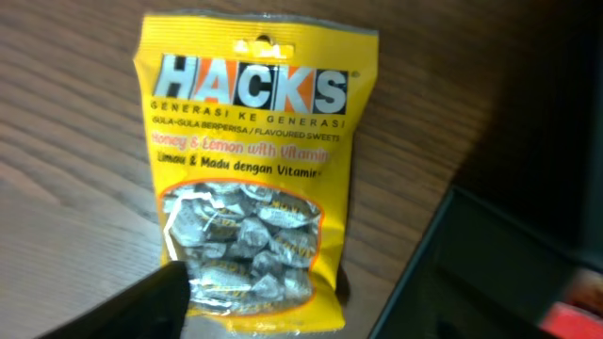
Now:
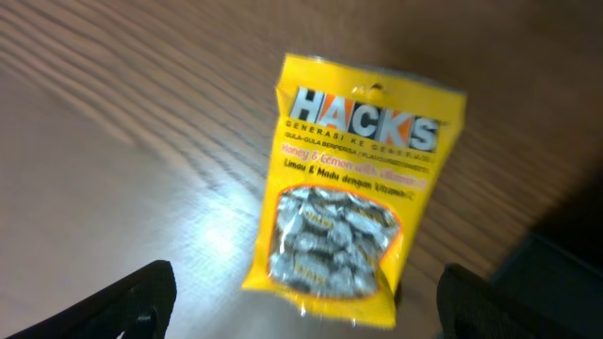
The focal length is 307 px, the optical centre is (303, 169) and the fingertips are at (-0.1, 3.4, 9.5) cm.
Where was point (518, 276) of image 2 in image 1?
[444, 241]
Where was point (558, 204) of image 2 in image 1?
[474, 146]
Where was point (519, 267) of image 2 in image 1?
[445, 230]
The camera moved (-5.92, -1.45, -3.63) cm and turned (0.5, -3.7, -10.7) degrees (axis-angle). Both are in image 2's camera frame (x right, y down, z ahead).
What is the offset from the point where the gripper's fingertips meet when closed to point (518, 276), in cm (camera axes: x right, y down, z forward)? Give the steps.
Same point in image 1: (444, 241)
Lens distortion: small
With the camera's turn undone = (444, 241) rotated by (-0.5, 3.7, 10.7) degrees = (452, 274)
Shift in x = 452 − 518 = -66 px
Pixels from centre = 452 − 303 = 149 px
Depth = (focal length × move right − pixels from centre × move ahead) ÷ shift = (307 × (-5.92) − 149 × (-3.63)) ÷ (-66) = (-1817.44 − (-540.87)) ÷ (-66) = -1276.57 ÷ (-66) = 19.3 cm
Right of the camera ≈ 13.7 cm
Down from the camera ≈ 6.8 cm
Offset = (right, down, depth) − fingertips = (13.7, 6.8, 19.3) − (-0.1, 3.4, 9.5) = (13.8, 3.4, 9.8) cm
Between the fingers? no
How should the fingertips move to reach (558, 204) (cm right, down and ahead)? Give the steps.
Same point in image 1: (474, 146)
Lens distortion: small
With the camera's turn undone = (474, 146) rotated by (-0.5, 3.7, 10.7) degrees = (502, 183)
Shift in x = 502 − 558 = -56 px
Pixels from centre = 502 − 303 = 199 px
Depth = (focal length × move right − pixels from centre × move ahead) ÷ shift = (307 × (-5.92) − 199 × (-3.63)) ÷ (-56) = (-1817.44 − (-722.37)) ÷ (-56) = -1095.07 ÷ (-56) = 19.6 cm
Right of the camera ≈ 16.5 cm
Down from the camera ≈ 2.3 cm
Offset = (right, down, depth) − fingertips = (16.5, 2.3, 19.6) − (-0.1, 3.4, 9.5) = (16.6, -1.1, 10.1) cm
Between the fingers? no
